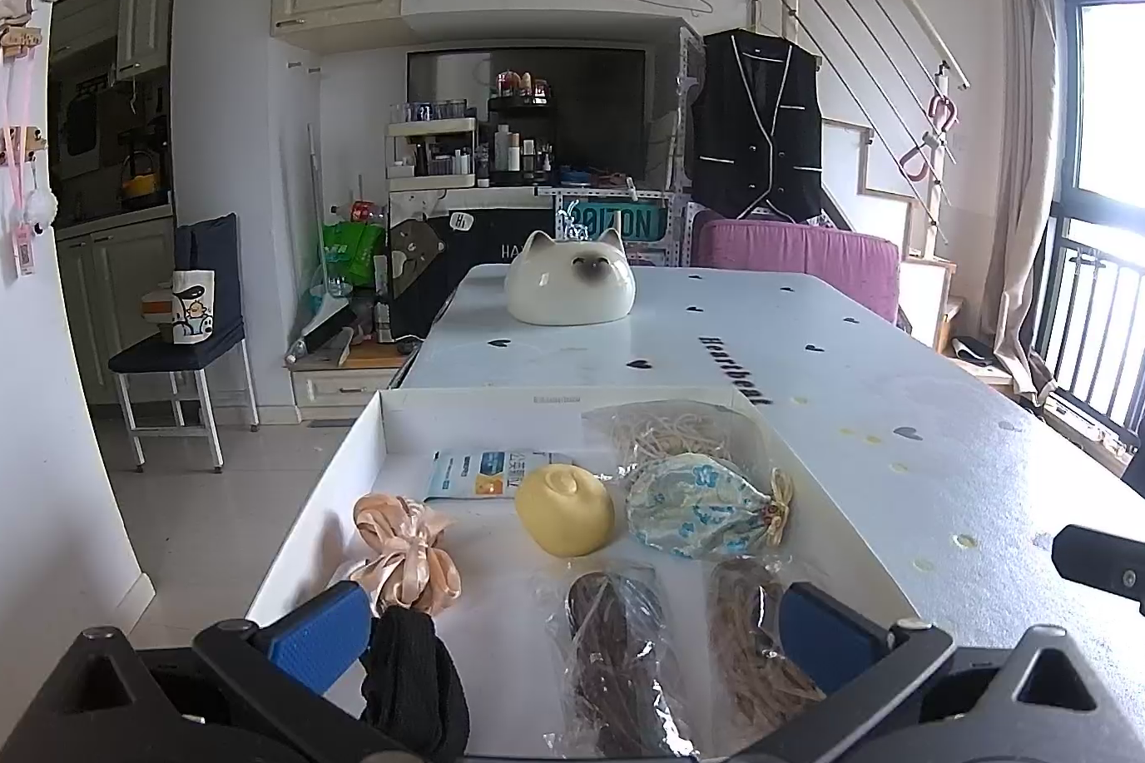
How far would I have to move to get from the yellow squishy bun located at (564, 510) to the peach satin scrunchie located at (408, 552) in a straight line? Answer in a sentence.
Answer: In the real scene, the yellow squishy bun located at (564, 510) and the peach satin scrunchie located at (408, 552) are separated by 8.6cm, point to point.
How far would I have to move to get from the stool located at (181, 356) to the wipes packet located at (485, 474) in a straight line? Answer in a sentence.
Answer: In the real scene, the stool located at (181, 356) and the wipes packet located at (485, 474) are separated by 172.8cm, point to point.
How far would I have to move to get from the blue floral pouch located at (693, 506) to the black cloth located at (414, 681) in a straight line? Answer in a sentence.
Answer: In the real scene, the blue floral pouch located at (693, 506) and the black cloth located at (414, 681) are separated by 18.5cm, point to point.
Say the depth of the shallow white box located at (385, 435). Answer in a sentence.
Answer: Seen from the camera, the shallow white box located at (385, 435) lies at a depth of 45.0cm.
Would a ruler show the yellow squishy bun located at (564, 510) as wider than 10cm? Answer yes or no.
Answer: no
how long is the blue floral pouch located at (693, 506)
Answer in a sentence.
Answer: The maximum extent of the blue floral pouch located at (693, 506) is roughly 9.3cm.
